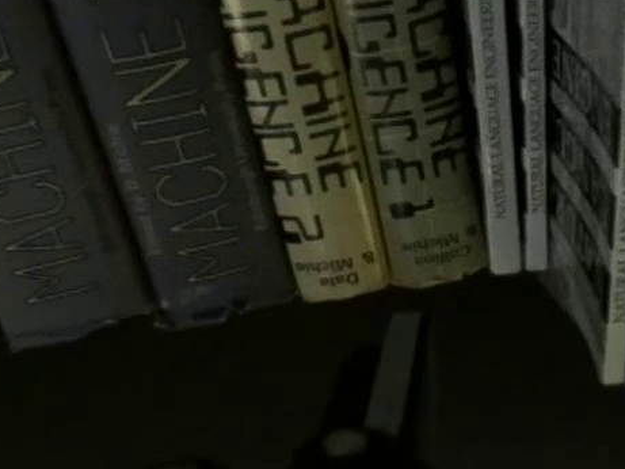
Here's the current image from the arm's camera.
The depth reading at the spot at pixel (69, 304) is 27.6cm.
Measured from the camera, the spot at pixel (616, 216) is 19.9cm away.
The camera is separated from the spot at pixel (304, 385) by 41.2cm.
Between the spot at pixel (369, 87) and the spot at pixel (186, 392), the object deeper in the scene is the spot at pixel (186, 392).
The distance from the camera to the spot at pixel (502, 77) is 24.0cm.
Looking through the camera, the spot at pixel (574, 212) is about 23.9cm away.
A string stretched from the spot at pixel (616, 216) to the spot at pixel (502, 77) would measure 5.9cm.
